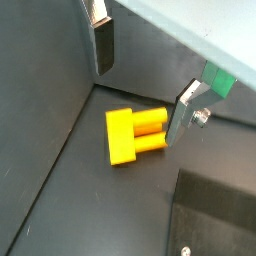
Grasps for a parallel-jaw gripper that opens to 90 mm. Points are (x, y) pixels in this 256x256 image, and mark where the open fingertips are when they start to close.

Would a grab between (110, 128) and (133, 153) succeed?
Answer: No

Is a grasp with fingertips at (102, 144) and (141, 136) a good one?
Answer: Yes

